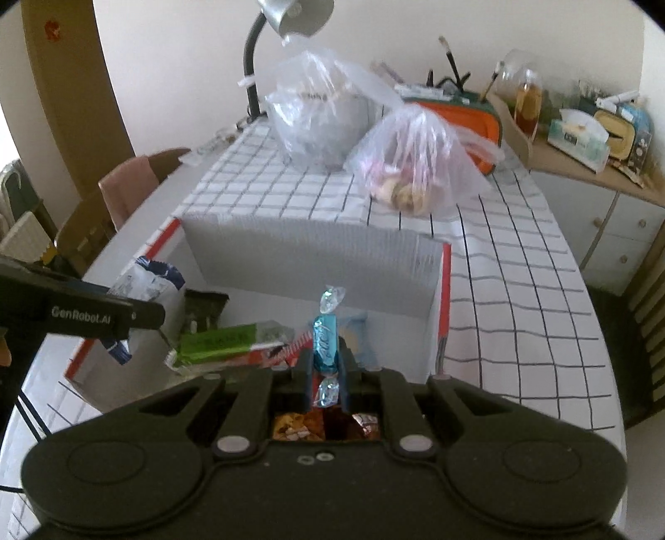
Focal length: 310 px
- depth from camera for the box at column 307, row 253
- 29.3 cm
- depth from camera for the desk lamp at column 290, row 25
- 43.0 cm
- depth from camera for the green packet at column 218, row 342
- 27.1 cm
- depth from camera for point column 269, row 147
- 64.2 cm
- depth from camera for the cluttered sideboard at column 579, row 175
- 48.5 cm
- depth from camera for the blue wrapped candy at column 325, row 339
- 13.0 cm
- For this image, determine the depth of point column 496, row 321.
- 30.1 cm
